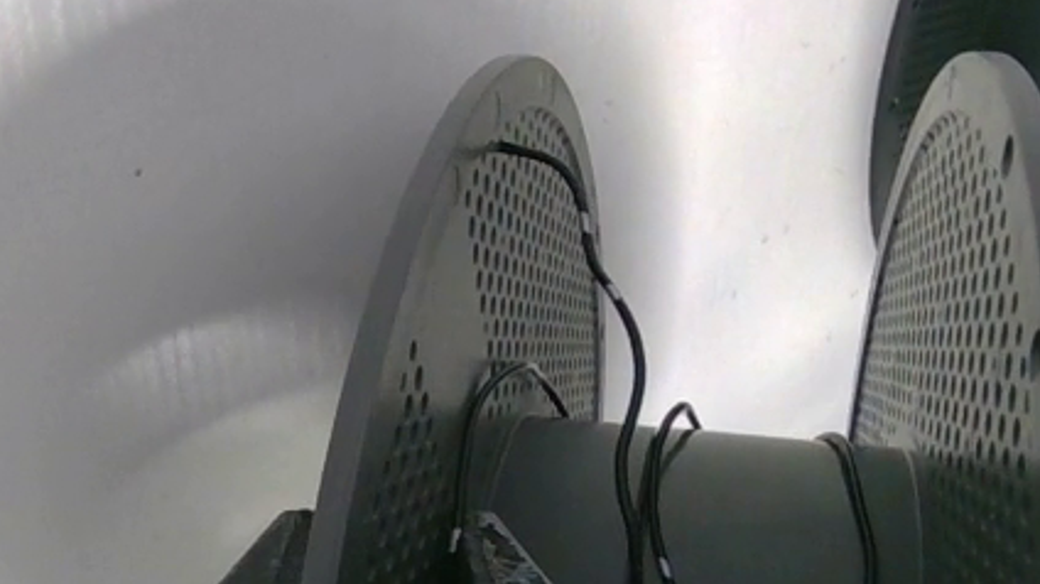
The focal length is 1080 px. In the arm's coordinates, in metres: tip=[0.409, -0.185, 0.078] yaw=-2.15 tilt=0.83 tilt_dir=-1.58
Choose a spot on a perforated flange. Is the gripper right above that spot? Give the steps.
Perforated flange: at (481, 293)
Going straight down, the gripper lands at: (145, 415)
Gap right in the image ≈ 0.027 m
Gap up in the image ≈ 0.031 m
Image right, in the arm's axes = (cos(yaw), sin(yaw)) = (cos(-2.15), sin(-2.15)) = (-0.547, -0.837)
Image up, in the arm's axes = (-sin(yaw), cos(yaw)) = (0.837, -0.547)
Move = gap right * image right + gap up * image up = 0.027 * (-0.547, -0.837) + 0.031 * (0.837, -0.547) = (0.011, -0.040) m
Goal = tip + move = (0.409, -0.185) + (0.011, -0.040) = (0.420, -0.225) m
Length of the move = sqrt(0.011^2 + (-0.040)^2) = 0.041 m
Lined up (within 0.02 m)? 0.041 >= 0.02, so no
